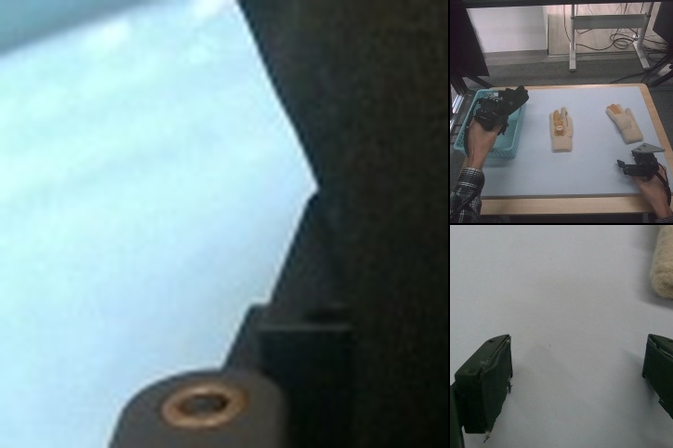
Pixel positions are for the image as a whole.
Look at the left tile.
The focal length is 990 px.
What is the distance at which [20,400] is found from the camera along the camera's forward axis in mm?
255

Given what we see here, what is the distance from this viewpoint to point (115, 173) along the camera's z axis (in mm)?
272

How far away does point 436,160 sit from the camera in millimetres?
72

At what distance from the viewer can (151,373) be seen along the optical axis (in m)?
0.25

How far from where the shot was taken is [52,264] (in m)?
0.27

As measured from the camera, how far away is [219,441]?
7.6cm

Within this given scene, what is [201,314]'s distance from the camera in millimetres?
247

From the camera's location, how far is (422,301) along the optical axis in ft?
0.24

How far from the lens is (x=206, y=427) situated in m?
0.08
